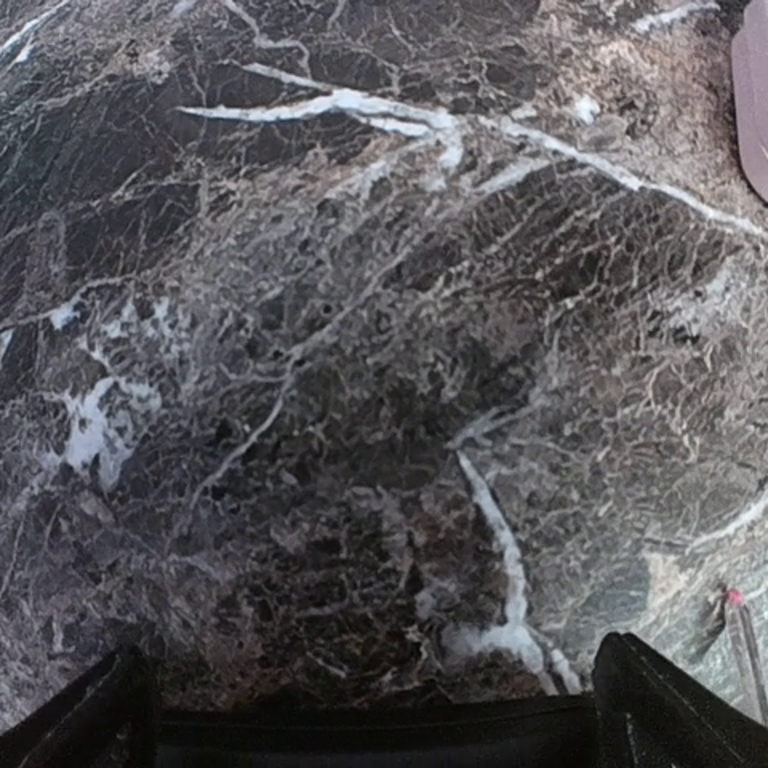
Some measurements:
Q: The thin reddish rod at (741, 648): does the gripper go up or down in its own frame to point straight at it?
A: Down.
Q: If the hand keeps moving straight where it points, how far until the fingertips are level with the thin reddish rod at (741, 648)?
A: 1.2 cm.
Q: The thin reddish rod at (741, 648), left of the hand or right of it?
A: Right.
